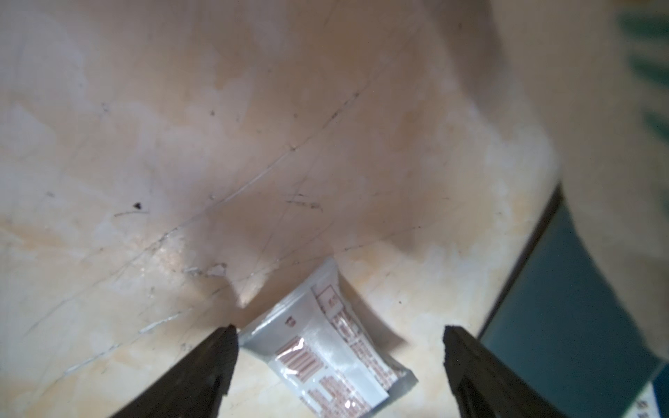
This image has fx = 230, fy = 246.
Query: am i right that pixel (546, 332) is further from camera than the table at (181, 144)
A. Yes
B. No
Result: A
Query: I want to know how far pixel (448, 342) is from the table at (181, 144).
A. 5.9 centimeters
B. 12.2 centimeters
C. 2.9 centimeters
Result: B
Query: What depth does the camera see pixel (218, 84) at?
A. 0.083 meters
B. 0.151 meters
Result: A
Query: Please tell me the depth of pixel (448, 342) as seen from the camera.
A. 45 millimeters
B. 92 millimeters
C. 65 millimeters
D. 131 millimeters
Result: B
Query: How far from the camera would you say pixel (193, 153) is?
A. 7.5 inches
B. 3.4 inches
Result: B
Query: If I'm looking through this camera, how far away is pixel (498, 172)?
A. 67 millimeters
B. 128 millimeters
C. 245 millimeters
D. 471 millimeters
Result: B
